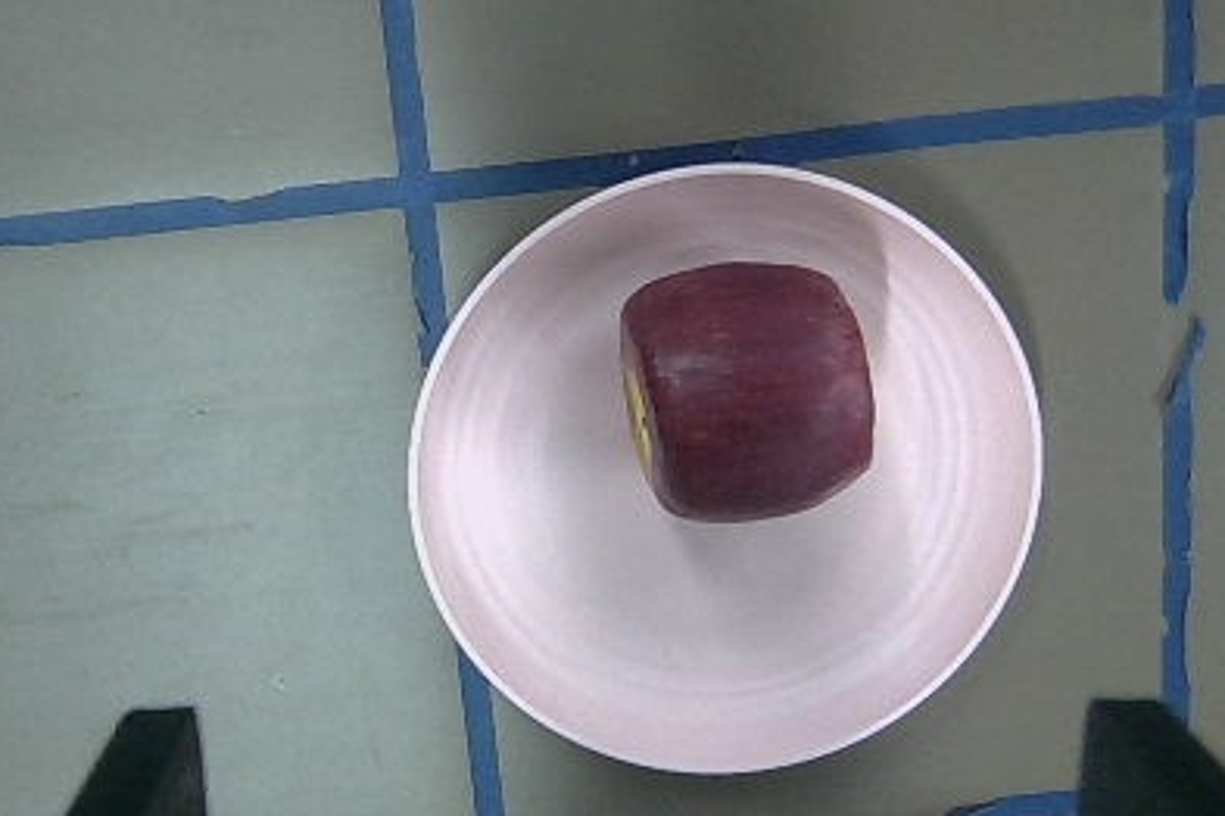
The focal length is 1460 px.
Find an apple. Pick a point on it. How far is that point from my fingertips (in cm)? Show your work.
Where the fingertips would meet: at (637, 740), depth ≈ 15.9 cm
Apple: at (740, 353), depth ≈ 39.9 cm
Ahead = object depth − fingertip depth = 39.9 − 15.9 = 24.0 cm
Right of the fingertips ≈ 4.5 cm
Down from the fingertips ≈ -4.8 cm
Distance = √(ahead² + right² + down²) = √(24.0² + 4.5² + (-4.8)²) = 24.9 cm
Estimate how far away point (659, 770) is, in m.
0.51
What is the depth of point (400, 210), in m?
0.46
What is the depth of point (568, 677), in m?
0.49
